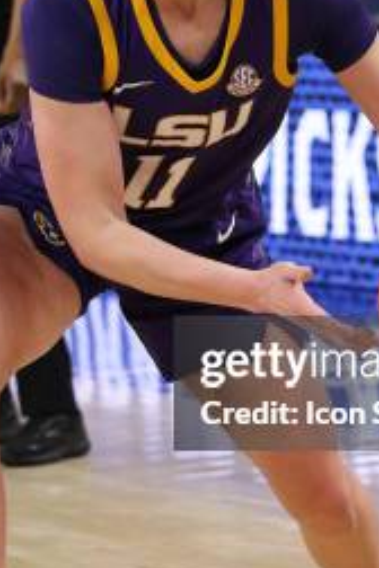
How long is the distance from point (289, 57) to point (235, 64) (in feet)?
0.50

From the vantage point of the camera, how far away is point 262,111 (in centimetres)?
667

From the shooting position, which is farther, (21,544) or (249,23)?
(21,544)

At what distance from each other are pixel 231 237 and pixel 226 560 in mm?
1975

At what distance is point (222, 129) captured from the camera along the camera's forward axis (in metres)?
6.59

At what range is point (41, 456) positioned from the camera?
10895 mm

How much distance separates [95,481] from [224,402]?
3.72 meters

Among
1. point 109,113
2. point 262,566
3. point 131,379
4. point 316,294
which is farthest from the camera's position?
point 316,294

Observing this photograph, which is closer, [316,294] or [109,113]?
[109,113]

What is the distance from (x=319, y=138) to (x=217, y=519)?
673 cm

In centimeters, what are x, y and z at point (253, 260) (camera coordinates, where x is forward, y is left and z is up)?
(703, -11, 4)

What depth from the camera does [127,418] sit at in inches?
478

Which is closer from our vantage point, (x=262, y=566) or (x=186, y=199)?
(x=186, y=199)

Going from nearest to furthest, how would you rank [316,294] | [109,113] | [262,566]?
1. [109,113]
2. [262,566]
3. [316,294]

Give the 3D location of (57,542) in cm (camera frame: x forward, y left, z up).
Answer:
(921, 29, -56)

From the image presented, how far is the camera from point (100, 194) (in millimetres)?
6236

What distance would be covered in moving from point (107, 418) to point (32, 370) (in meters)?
1.31

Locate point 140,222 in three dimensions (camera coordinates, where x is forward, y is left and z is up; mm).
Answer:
(6789, 78, 100)

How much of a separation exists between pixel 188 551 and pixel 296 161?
7.56 metres

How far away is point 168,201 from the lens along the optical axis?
6.74 meters

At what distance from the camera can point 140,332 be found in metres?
6.94

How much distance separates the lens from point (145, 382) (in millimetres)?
13309

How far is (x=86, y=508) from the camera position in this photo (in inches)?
390
